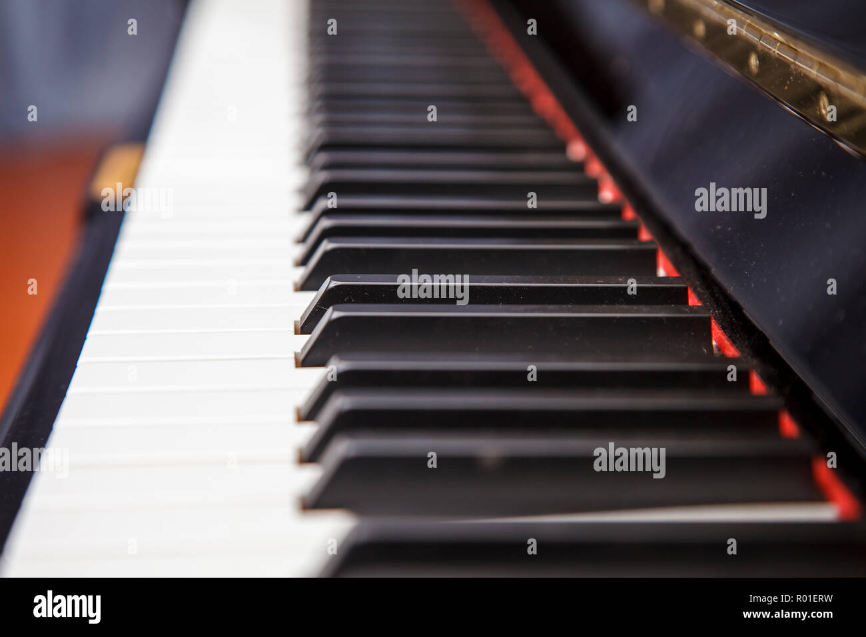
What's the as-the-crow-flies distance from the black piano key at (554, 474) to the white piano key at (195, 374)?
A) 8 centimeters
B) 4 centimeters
A
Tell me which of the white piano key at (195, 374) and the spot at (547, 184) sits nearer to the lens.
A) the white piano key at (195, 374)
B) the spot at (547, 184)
A
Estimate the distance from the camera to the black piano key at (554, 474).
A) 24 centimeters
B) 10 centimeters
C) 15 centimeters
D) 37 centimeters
A
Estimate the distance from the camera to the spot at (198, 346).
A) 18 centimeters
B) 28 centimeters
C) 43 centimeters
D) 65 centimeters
B
